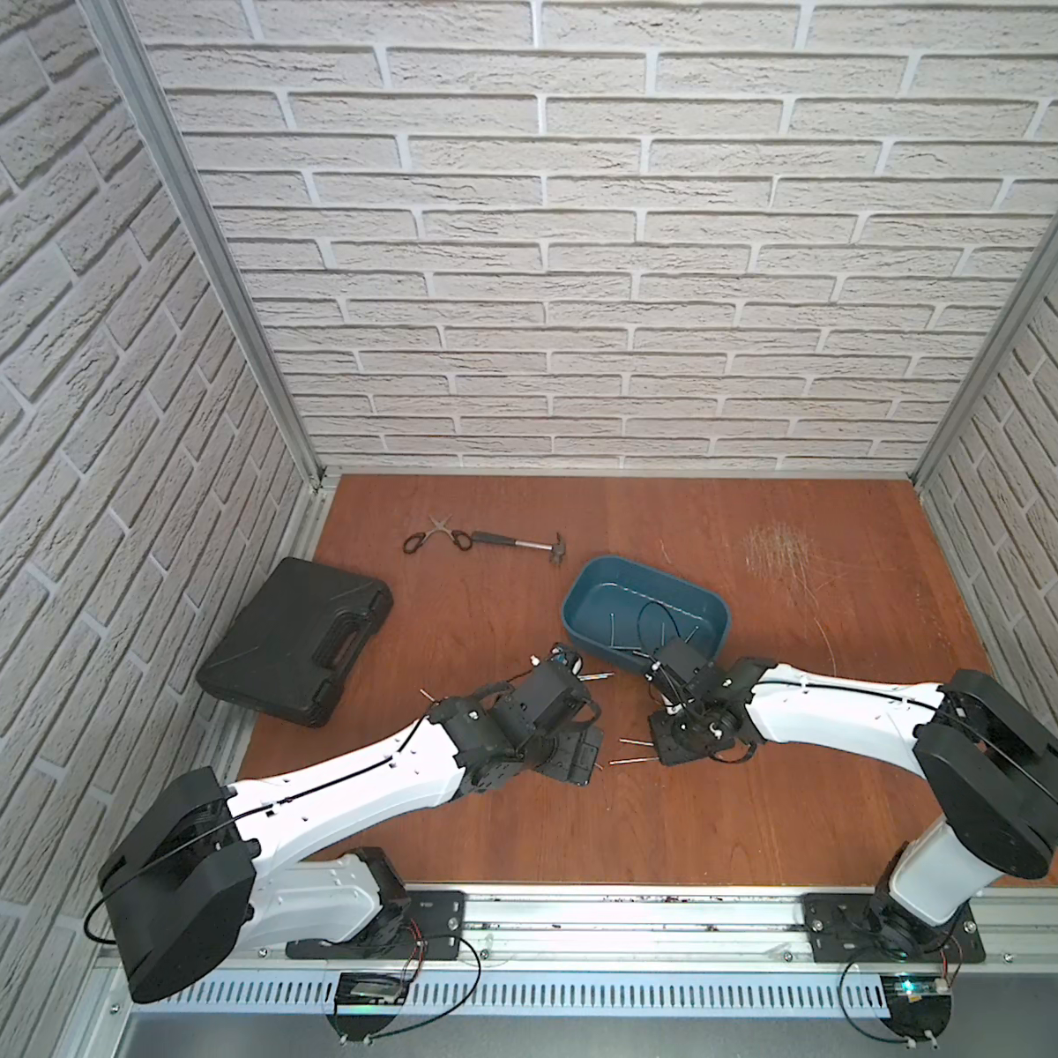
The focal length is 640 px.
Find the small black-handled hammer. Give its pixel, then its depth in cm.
(557, 550), 110.0 cm
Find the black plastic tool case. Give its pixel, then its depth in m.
(286, 658), 0.915 m
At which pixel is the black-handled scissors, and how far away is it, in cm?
(413, 542), 112.2 cm
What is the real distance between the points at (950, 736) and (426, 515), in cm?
90.8
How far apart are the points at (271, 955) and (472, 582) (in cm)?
55.8
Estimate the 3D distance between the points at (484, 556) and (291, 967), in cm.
61.6
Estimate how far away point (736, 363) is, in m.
1.082
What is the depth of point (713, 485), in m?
1.222
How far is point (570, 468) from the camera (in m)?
1.268
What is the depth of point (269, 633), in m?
0.945
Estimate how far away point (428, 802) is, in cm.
55.3
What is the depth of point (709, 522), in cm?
116.1
